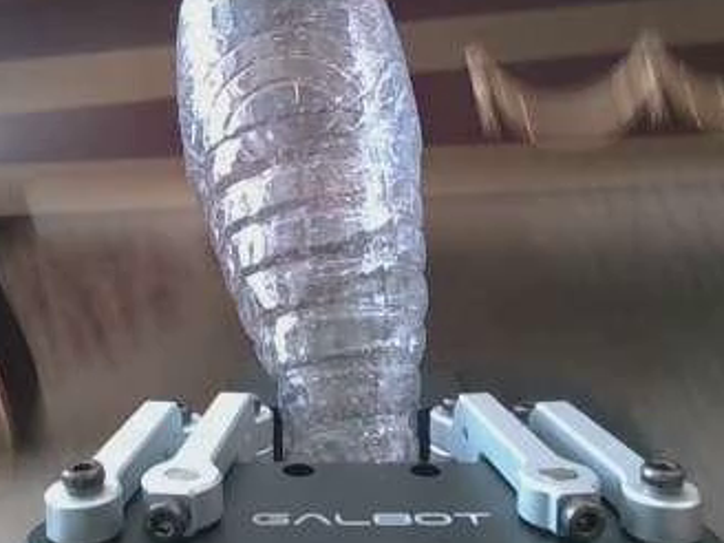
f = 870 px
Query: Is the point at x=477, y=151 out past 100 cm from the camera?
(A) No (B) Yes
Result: A
